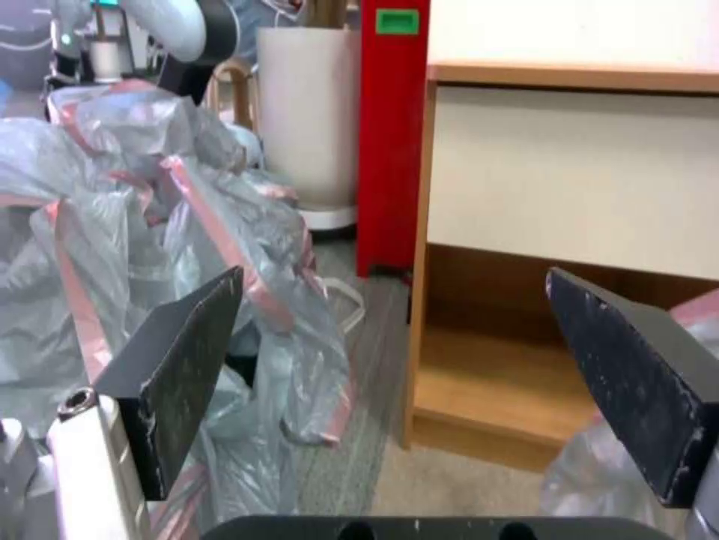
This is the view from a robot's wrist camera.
Along the camera's viewing axis, the orange-brown wooden nightstand at pixel column 570, row 75 is 37cm out.
The estimated depth of the tall red bin at pixel column 390, row 151 from the camera is 94cm.
The Euclidean distance from the big white plant pot at pixel column 307, row 121 to the orange-brown wooden nightstand at pixel column 570, row 75 measures 81cm.
Judging by eye, the point at column 407, row 469 is 58cm from the camera.
The point at column 418, row 252 lies at roughly 49cm from the camera.
The big white plant pot at pixel column 307, row 121 sits 107cm from the camera.
The point at column 156, row 159 is farther from the camera than the point at column 647, row 190 by 39cm.
